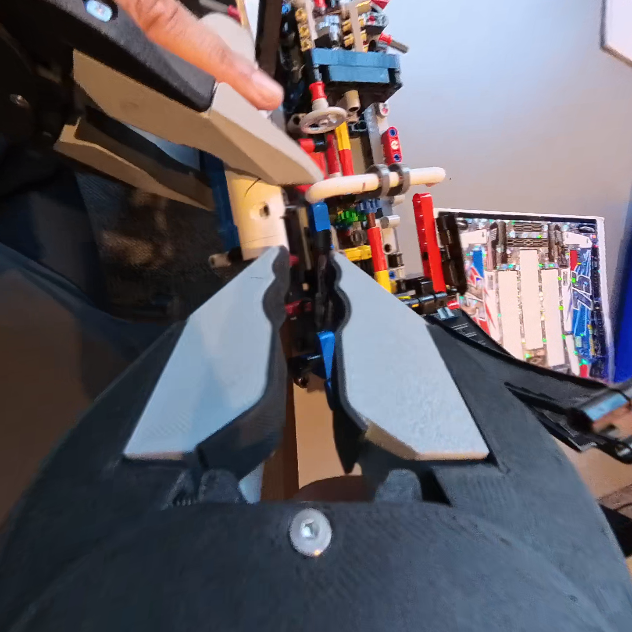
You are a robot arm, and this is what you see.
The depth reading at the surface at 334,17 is 7.2 inches.
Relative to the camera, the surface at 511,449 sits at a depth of 2.7 inches.
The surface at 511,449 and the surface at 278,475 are 7.7 inches apart.
